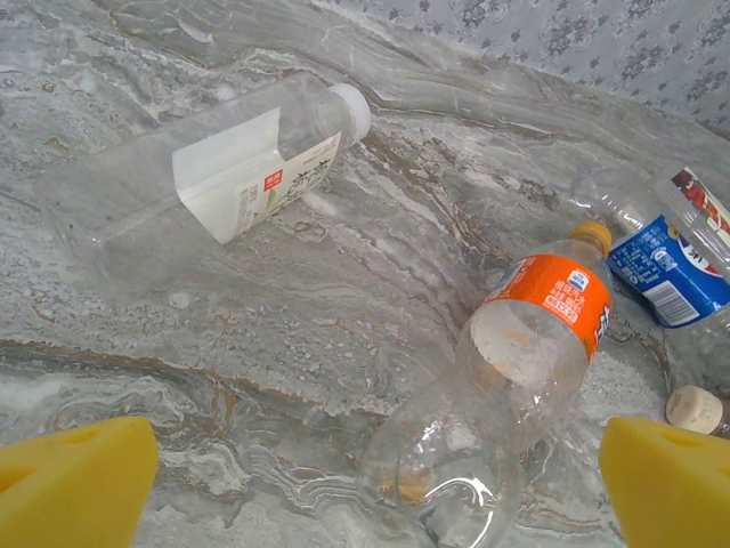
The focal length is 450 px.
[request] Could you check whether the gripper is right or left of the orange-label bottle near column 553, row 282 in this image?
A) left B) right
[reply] A) left
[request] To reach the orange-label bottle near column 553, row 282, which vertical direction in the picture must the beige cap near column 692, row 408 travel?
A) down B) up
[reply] B) up
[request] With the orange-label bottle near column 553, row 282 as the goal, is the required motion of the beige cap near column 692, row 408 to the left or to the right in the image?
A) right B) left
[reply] B) left
